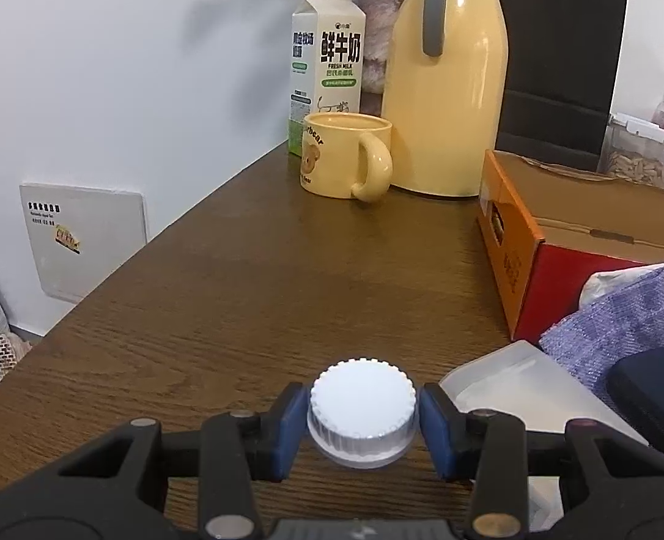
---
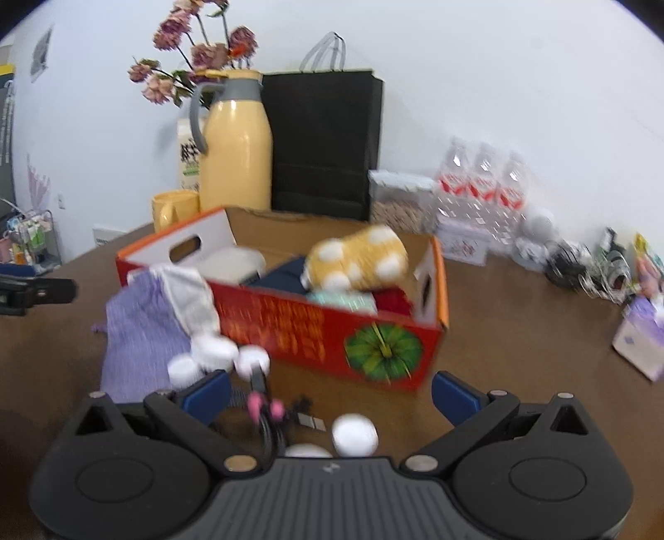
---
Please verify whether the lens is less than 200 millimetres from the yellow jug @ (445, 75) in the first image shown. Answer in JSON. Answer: {"estimate": false}
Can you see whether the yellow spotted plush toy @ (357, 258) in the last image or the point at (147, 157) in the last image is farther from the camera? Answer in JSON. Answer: {"estimate": "point at (147, 157) in the last image"}
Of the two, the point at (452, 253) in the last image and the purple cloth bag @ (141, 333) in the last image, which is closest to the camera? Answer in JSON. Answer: {"estimate": "purple cloth bag @ (141, 333) in the last image"}
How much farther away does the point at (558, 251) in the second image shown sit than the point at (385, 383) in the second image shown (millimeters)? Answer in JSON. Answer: {"estimate_mm": 284}
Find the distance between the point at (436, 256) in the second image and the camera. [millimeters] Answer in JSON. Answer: {"estimate_mm": 332}
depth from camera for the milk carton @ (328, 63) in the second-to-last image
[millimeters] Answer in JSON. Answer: {"estimate_mm": 528}
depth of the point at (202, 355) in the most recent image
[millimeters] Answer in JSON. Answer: {"estimate_mm": 233}
